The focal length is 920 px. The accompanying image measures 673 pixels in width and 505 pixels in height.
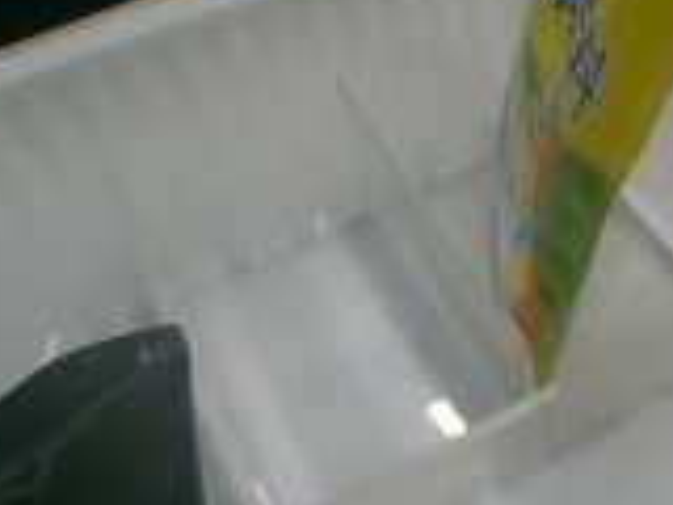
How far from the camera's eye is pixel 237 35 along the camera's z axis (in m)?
0.296

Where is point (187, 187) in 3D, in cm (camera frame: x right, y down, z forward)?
(-4.6, -2.1, 32.1)

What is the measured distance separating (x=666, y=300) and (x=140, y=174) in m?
0.176

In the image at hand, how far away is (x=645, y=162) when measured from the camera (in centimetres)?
31.4

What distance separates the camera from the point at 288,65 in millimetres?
306

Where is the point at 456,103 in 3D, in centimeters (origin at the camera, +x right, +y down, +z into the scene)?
(4.4, -5.4, 33.3)

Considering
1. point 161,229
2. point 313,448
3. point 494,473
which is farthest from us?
point 161,229

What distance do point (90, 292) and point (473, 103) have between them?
0.481 feet

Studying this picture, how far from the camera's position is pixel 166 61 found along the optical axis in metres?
0.294

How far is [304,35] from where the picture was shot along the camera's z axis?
30.2 centimetres

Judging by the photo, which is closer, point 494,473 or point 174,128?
point 494,473

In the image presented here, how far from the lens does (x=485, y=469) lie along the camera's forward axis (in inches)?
9.75

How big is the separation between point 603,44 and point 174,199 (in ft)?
0.592

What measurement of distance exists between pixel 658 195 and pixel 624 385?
0.299 feet

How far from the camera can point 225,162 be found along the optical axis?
32.0 centimetres

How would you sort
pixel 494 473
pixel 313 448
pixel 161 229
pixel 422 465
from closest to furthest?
pixel 422 465 → pixel 494 473 → pixel 313 448 → pixel 161 229

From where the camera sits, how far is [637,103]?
6.60 inches

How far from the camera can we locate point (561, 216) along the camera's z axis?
0.208 m

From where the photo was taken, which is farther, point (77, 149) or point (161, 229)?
point (161, 229)

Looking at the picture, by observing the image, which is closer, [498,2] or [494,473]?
[494,473]

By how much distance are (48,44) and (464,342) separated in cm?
27.6

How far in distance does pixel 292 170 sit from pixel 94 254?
6.9 centimetres

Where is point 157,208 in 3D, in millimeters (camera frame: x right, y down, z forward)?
(-56, -14, 322)
